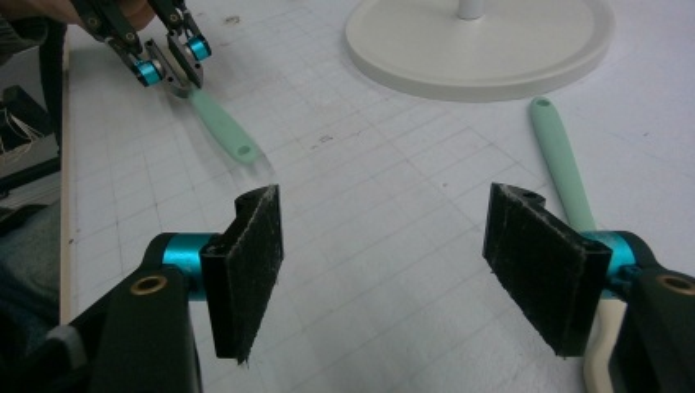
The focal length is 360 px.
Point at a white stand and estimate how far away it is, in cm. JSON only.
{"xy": [507, 53], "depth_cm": 24.8}
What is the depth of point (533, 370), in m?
0.13
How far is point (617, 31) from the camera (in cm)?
26.7
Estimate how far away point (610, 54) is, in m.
0.25
